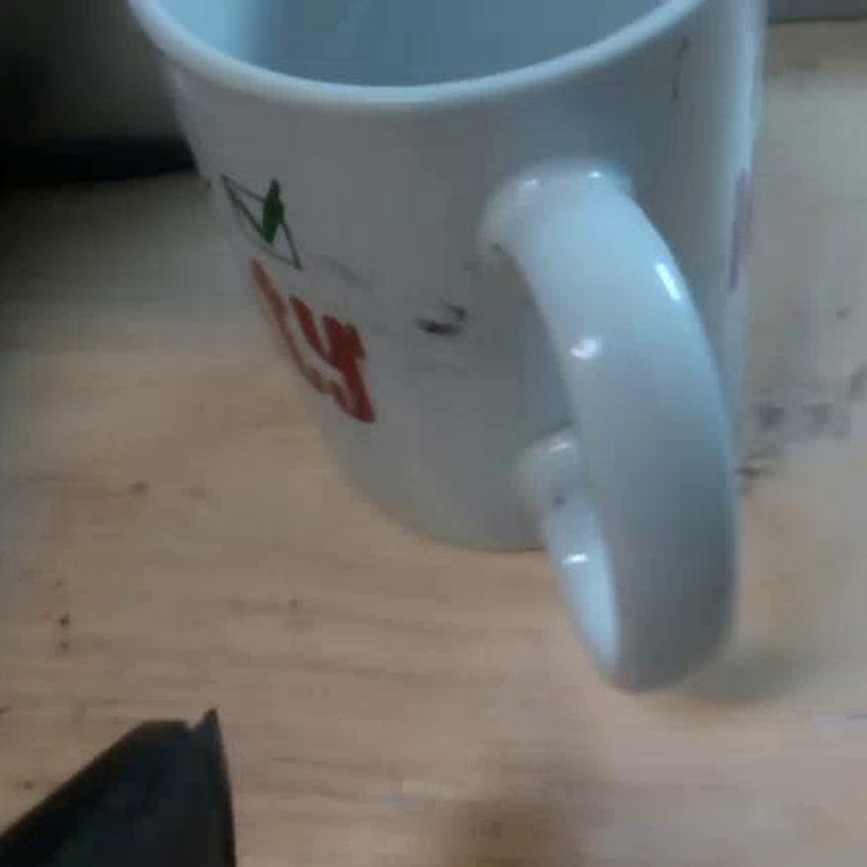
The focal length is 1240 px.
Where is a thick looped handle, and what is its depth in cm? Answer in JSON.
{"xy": [640, 438], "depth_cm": 13.0}
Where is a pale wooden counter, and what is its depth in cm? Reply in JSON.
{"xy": [290, 672], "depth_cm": 20.6}
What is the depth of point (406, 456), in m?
0.195
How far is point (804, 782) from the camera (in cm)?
18.9
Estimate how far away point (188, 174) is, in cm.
27.7
